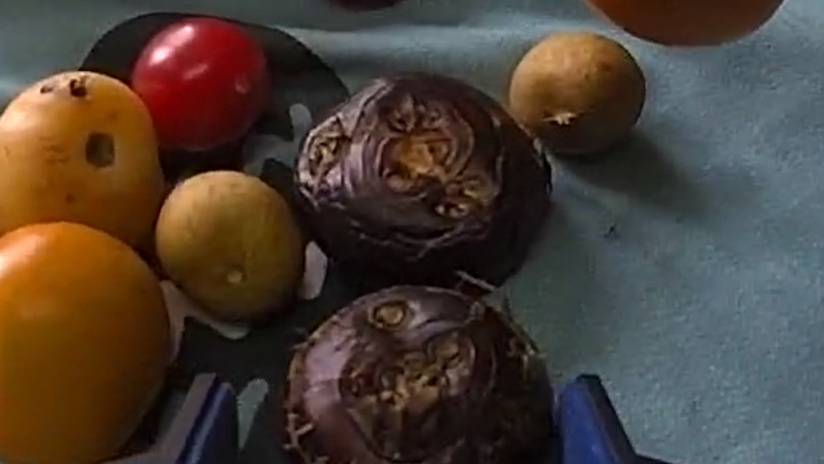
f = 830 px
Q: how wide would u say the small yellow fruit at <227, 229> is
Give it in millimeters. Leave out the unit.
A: 29
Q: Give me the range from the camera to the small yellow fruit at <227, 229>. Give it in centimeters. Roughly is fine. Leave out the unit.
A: 14
